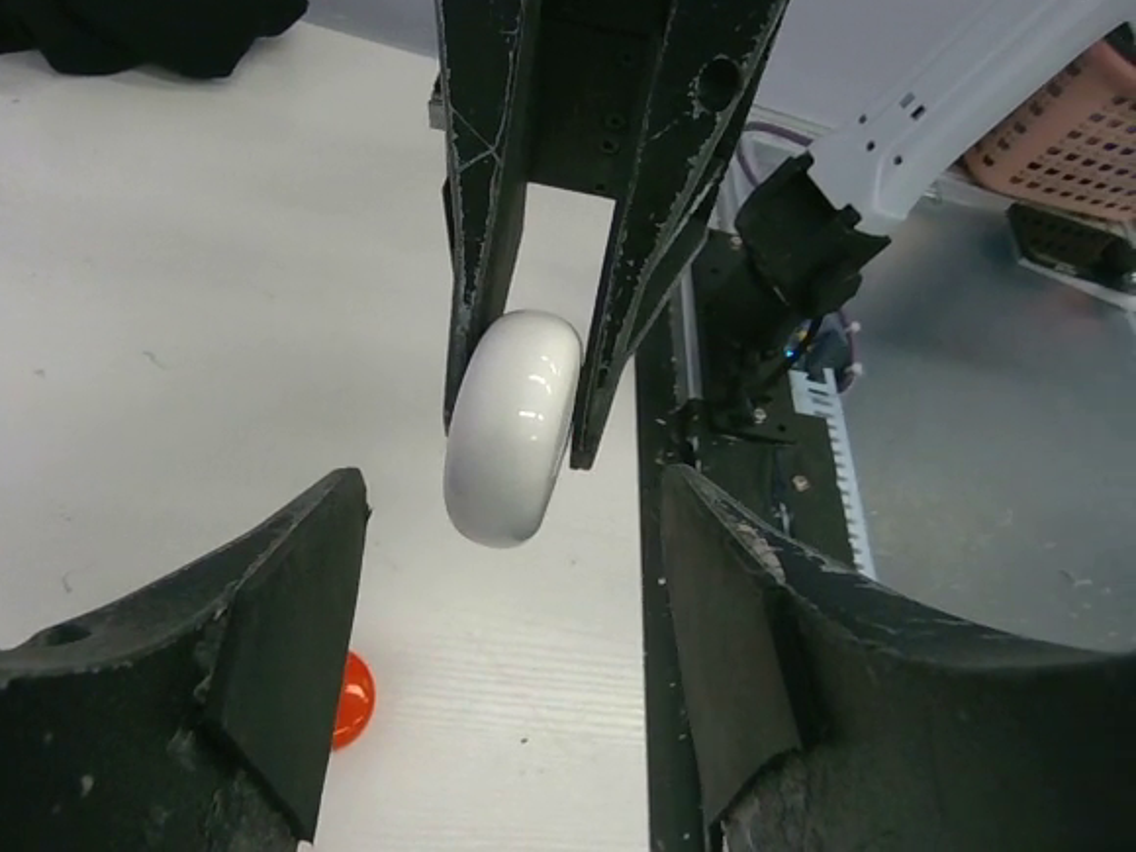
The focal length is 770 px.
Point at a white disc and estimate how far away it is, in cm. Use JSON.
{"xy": [516, 400], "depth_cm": 13.7}
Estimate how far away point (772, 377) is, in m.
0.567
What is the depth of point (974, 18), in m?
0.413
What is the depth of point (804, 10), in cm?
71.0
